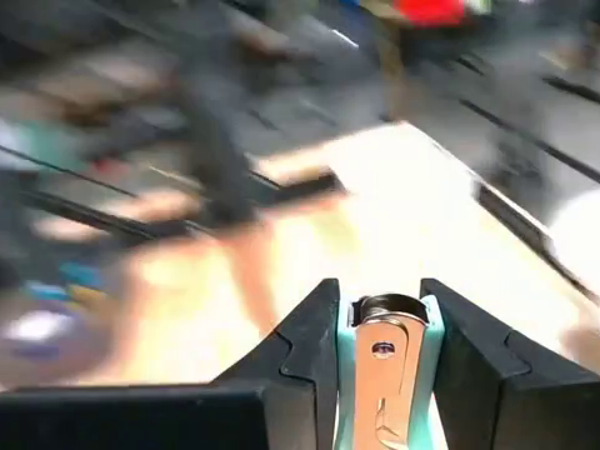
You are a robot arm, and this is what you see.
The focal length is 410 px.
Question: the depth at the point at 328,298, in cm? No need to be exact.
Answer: 9

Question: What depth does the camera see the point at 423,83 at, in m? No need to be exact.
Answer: 3.51

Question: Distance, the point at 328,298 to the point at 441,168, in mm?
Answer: 535

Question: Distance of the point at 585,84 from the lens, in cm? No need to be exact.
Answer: 282

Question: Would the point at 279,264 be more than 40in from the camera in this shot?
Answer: No.

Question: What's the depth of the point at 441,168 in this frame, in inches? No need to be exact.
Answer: 23

